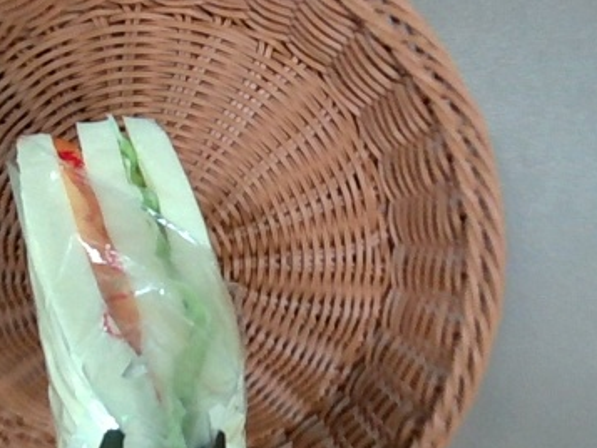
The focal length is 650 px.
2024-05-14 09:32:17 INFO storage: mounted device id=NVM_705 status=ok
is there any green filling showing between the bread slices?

Yes, there's a green layer showing between two of the slices.

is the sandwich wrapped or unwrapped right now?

It's wrapped in clear plastic.

From the viewpoint of this shot, is the reddish-brown wicker basket located at <372, 171> under 6 in away? (yes/no)

no

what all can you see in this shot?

A sandwich in clear wrap, a round woven basket, a plain grey surface, and dark gripper tips at the bottom edge.

Which object has the greater depth, the spot at pixel <554, 311> or the sandwich located at <132, 323>?

spot at pixel <554, 311>

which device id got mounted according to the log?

The log shows device id NVM_705 was mounted.

Calculate the distance from the sandwich located at <132, 323> to the spot at pixel <475, 2>. Report lengths in inches. Digits only.

7.9

